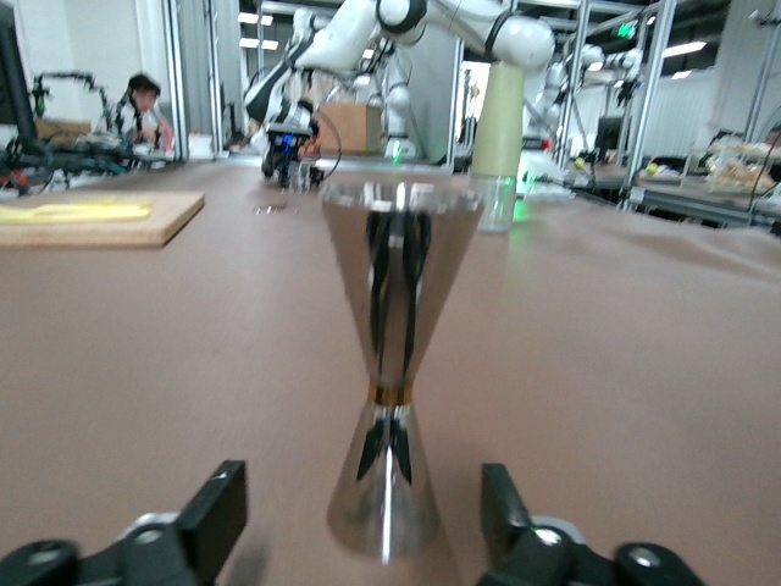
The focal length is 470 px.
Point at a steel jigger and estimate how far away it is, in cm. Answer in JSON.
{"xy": [387, 368], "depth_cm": 15.7}
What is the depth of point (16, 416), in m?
0.213
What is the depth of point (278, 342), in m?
0.305
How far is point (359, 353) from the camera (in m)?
0.297
